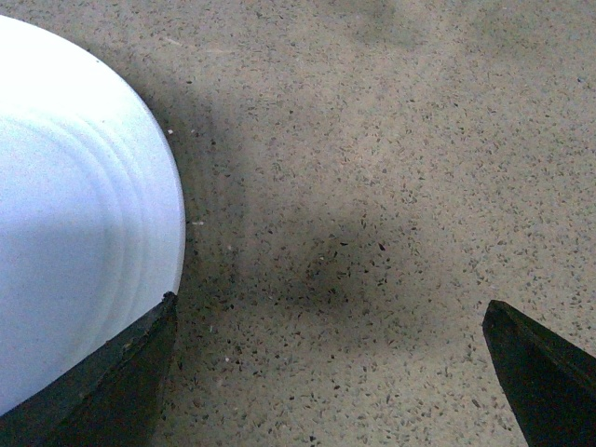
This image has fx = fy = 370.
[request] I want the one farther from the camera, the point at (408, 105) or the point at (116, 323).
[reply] The point at (408, 105)
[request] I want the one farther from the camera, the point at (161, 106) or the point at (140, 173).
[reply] The point at (161, 106)
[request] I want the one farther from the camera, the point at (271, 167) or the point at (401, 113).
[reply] The point at (401, 113)
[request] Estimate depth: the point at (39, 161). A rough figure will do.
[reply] 17 centimeters
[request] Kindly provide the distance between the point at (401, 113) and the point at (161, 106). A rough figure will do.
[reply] 14 centimeters
